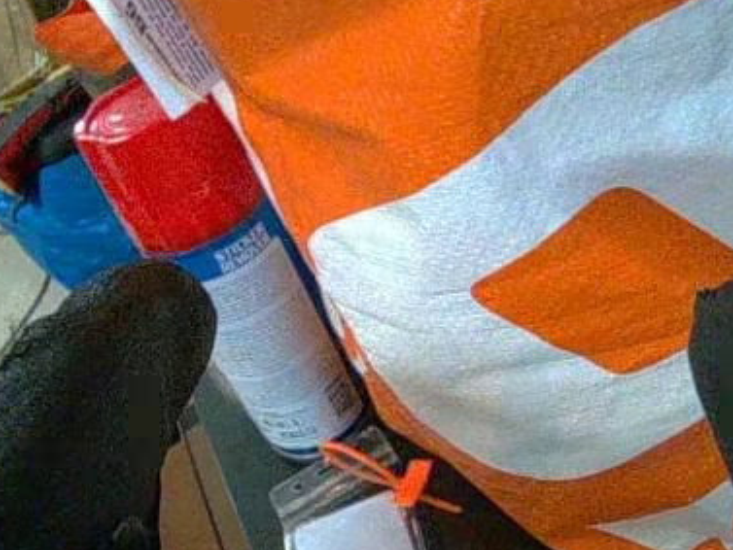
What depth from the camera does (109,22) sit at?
7.00 inches

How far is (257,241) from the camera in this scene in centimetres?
28.5

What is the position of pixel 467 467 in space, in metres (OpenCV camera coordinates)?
(0.033, 0.062, 0.258)

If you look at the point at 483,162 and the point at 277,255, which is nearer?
the point at 483,162

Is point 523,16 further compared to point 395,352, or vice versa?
point 395,352

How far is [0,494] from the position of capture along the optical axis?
6.1 cm

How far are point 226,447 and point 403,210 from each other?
269 mm

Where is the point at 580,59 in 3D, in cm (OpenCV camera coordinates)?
(4.4, -4.4, 16.1)

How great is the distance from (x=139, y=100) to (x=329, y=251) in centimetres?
9.1

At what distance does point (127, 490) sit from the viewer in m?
0.078

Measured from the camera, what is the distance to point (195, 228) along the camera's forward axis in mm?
269

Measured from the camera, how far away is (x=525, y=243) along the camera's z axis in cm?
18.8

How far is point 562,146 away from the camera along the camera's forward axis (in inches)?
6.81

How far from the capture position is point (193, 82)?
0.189 meters

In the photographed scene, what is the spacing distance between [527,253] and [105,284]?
122 millimetres

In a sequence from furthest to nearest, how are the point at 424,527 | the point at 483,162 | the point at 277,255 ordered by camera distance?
the point at 424,527, the point at 277,255, the point at 483,162

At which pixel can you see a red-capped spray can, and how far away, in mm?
(201, 203), 263 mm
